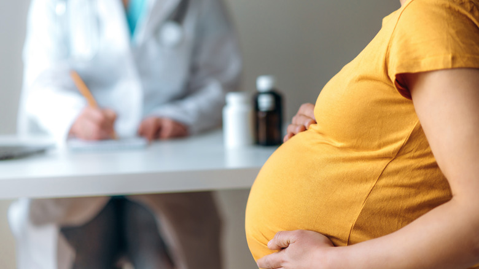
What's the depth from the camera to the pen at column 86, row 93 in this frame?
127.2 centimeters

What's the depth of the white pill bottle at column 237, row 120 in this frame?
115.0 centimeters

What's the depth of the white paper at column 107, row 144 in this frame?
114.9 centimeters

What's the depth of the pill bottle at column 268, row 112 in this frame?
113.4 centimeters

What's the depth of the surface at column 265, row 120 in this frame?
113.5 centimeters

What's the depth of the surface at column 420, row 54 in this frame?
68.3 centimeters

